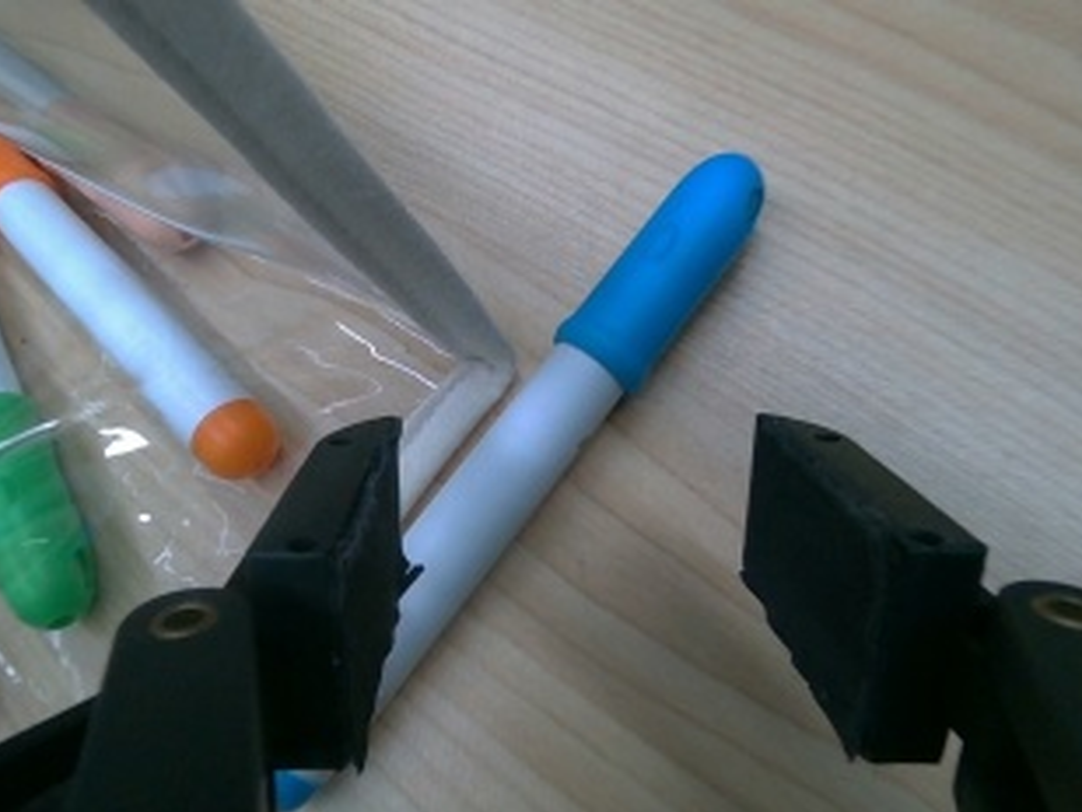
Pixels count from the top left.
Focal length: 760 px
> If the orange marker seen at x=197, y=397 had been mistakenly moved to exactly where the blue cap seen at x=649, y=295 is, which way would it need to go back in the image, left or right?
left
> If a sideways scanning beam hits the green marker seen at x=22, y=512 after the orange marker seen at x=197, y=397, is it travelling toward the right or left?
left
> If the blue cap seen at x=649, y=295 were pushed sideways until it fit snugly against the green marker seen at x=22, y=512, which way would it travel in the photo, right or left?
left
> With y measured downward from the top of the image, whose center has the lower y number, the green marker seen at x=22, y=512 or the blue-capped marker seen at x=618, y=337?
the blue-capped marker
